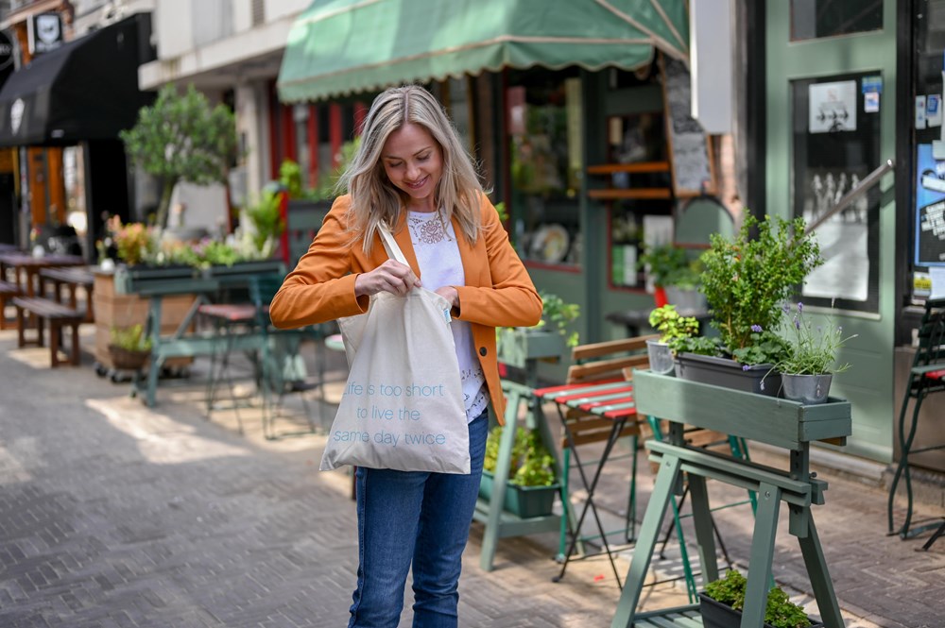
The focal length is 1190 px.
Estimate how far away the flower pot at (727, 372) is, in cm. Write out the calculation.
Endpoints: (674, 367), (781, 381)
Physical size ~ 37.0 cm
Size in pixels = sqrt((781 - 674)**2 + (381 - 367)**2) = 108 px
Distance = focal length * physical size / size in pixels = 1190 * 37.0 / 108 = 407.7 cm
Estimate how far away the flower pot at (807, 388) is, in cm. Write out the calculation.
Endpoints: (782, 386), (830, 386)
Physical size ~ 15.6 cm
Size in pixels = 830 - 782 = 48 px
Distance = focal length * physical size / size in pixels = 1190 * 15.6 / 48 = 386.8 cm
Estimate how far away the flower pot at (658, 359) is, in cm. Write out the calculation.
Endpoints: (659, 340), (659, 374)
Physical size ~ 12.8 cm
Size in pixels = 374 - 340 = 34 px
Distance = focal length * physical size / size in pixels = 1190 * 12.8 / 34 = 448.0 cm
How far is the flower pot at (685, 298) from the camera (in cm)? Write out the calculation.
Endpoints: (666, 297), (706, 303)
Physical size ~ 26.4 cm
Size in pixels = sqrt((706 - 666)**2 + (303 - 297)**2) = 40 px
Distance = focal length * physical size / size in pixels = 1190 * 26.4 / 40 = 785.4 cm
